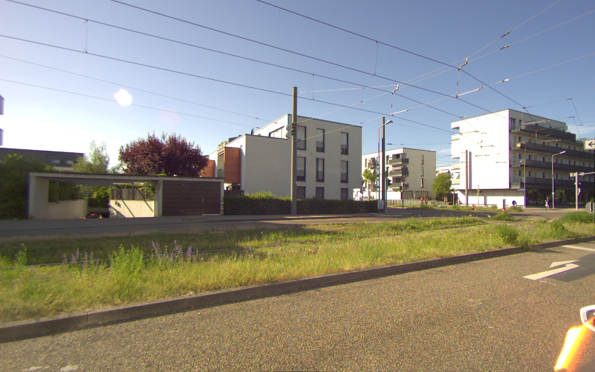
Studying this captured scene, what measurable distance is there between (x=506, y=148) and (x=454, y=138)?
1025cm

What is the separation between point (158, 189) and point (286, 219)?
8.86 metres

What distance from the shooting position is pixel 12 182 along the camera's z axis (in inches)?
671

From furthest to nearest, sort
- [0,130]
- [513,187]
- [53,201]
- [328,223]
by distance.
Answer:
1. [513,187]
2. [0,130]
3. [53,201]
4. [328,223]

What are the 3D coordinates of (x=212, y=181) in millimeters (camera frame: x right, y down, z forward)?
(-6225, -449, 21728)

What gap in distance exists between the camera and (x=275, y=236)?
10.0 m

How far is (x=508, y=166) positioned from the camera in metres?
53.2

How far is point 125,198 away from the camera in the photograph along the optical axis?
90.4ft

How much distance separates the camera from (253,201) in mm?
23034

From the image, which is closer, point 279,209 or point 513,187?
point 279,209

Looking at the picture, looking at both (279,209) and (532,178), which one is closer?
(279,209)

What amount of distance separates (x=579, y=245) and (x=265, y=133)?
28779 millimetres

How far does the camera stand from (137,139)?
95.9 ft

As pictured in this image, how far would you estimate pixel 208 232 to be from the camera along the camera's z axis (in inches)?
434

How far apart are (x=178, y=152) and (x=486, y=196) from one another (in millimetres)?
55354

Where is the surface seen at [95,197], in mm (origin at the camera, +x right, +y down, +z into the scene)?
(-24202, 988, 36222)

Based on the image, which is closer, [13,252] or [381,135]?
[13,252]

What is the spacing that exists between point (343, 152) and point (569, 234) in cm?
2361

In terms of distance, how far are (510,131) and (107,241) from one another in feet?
206

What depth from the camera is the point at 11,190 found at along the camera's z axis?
17470mm

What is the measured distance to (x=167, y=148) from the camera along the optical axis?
26.1m

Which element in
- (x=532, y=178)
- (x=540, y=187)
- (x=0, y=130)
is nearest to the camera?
(x=0, y=130)

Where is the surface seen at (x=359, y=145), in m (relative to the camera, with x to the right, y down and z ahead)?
(6.62, -4.53, 34.05)
